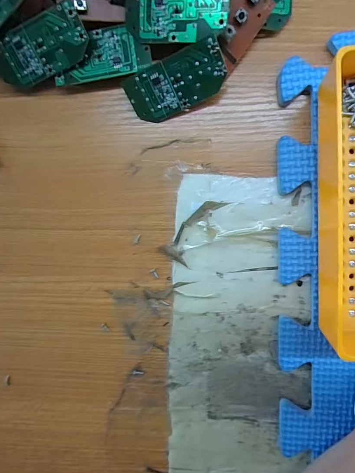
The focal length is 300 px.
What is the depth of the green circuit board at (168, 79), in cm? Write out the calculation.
Endpoints: (132, 106), (224, 60)
Actual size ≈ 6.2 cm
Size in pixels = √((224 − 132)² + (106 − 60)²) = 103 px
Depth = focal length × actual size ÷ size in pixels = 300 × 6.2 ÷ 103 = 18.1 cm
